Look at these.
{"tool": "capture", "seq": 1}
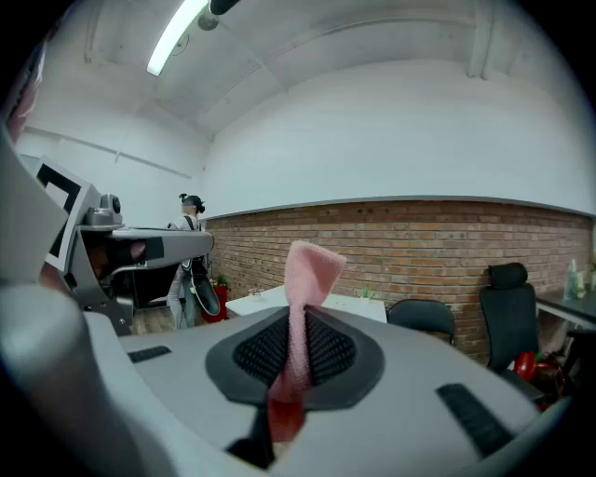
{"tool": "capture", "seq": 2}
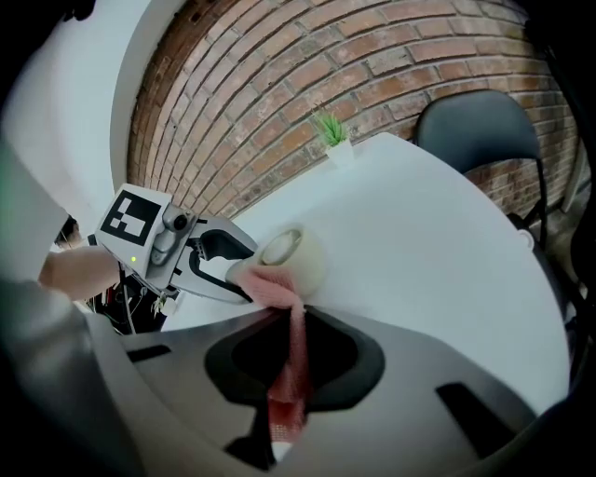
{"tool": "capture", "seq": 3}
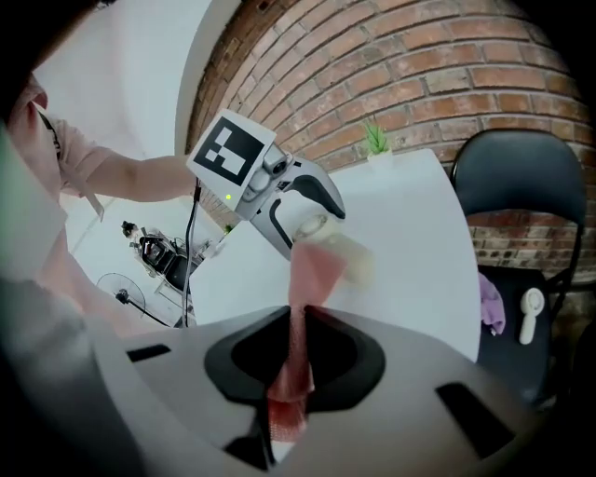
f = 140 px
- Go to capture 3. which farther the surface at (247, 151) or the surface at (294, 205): surface at (294, 205)
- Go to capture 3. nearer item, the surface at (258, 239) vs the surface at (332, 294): surface at (332, 294)
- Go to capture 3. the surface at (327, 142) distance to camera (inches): 16.0
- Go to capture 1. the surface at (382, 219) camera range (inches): 34.9
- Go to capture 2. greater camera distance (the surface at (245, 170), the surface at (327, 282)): surface at (245, 170)
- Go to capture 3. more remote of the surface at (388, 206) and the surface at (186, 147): surface at (186, 147)
